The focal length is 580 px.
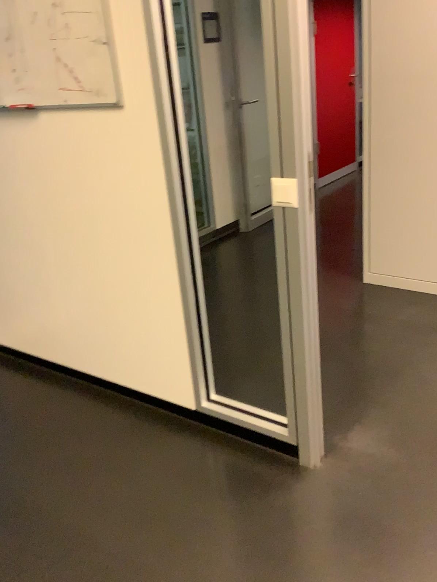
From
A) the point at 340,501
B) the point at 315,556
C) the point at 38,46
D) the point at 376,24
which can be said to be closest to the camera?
the point at 315,556

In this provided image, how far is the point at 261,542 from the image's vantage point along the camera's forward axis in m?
1.83

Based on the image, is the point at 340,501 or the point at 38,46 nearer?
the point at 340,501

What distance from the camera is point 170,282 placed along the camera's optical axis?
220 cm

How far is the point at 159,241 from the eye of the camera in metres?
2.15

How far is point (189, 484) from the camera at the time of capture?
2099mm

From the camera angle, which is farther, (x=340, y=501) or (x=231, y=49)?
(x=231, y=49)

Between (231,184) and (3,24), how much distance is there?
2.81m

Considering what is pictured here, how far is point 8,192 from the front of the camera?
268cm

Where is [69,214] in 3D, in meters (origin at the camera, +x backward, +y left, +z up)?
(-2.44, 0.62, 0.32)

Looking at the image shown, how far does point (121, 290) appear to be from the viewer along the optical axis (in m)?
2.39

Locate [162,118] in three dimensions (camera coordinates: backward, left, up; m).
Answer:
(-1.99, 0.19, 0.59)

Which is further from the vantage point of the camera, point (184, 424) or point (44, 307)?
point (44, 307)

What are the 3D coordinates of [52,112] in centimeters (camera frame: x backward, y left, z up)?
(-229, 65, 70)

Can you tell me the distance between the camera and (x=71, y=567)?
1.82 metres

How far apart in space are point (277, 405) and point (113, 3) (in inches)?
63.8

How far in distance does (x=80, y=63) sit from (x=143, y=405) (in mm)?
1417

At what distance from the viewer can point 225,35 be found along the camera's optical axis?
4.41 meters

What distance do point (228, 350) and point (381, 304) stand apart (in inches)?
38.2

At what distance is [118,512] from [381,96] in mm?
2462

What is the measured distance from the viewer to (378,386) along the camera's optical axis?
8.37 feet

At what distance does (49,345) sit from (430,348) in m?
1.85

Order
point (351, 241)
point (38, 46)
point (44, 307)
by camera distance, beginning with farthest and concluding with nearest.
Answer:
point (351, 241) > point (44, 307) > point (38, 46)
